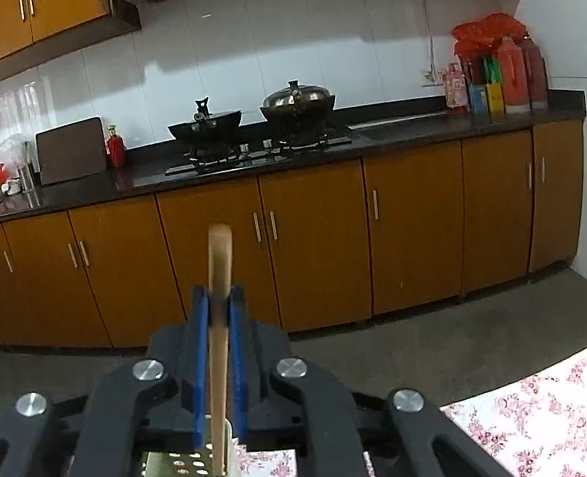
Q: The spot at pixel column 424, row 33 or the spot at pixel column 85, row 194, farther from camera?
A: The farther one is the spot at pixel column 424, row 33.
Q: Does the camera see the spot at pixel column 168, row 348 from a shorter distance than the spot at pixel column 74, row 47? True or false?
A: True
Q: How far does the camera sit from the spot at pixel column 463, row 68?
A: It's roughly 1.68 metres from the lens.
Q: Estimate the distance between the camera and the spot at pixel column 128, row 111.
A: Roughly 1.70 metres from the viewpoint.
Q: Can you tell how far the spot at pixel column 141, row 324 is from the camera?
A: Roughly 1.49 metres.
